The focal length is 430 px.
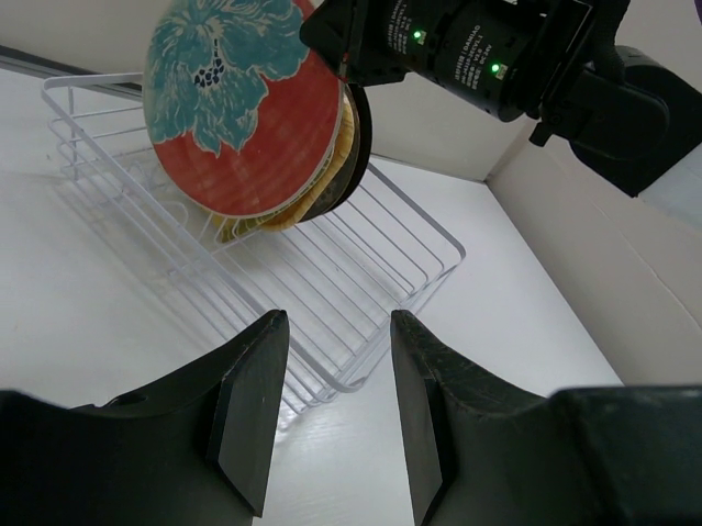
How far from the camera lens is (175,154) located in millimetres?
430

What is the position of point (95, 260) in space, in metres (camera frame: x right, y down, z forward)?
(-0.256, -0.002, 0.428)

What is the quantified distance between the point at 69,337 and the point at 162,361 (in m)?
0.078

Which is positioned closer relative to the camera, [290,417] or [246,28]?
[246,28]

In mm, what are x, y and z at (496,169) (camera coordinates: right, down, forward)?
(369, -237, 1091)

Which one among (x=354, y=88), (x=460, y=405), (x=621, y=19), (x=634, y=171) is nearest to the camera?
(x=460, y=405)

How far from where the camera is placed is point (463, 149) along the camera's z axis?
0.994 m

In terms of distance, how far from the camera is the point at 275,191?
0.403 m

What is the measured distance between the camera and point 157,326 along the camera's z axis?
16.38 inches

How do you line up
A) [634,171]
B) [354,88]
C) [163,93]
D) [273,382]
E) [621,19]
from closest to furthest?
[273,382] < [621,19] < [634,171] < [163,93] < [354,88]

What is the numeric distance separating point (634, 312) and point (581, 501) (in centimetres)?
93.2

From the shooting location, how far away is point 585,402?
33mm

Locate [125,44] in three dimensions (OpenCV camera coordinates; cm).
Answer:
(-31.2, -30.3, 59.7)

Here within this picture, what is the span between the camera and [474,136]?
971mm

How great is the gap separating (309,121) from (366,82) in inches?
3.03

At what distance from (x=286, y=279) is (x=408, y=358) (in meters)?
0.445

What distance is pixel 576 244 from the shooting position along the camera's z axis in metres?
0.908

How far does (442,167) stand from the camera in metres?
1.016

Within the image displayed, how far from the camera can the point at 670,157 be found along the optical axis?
23.3cm

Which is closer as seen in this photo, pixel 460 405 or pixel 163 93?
pixel 460 405

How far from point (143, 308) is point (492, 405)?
42.0 centimetres

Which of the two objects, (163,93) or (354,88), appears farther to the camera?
(354,88)

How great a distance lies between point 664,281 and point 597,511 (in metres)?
0.916
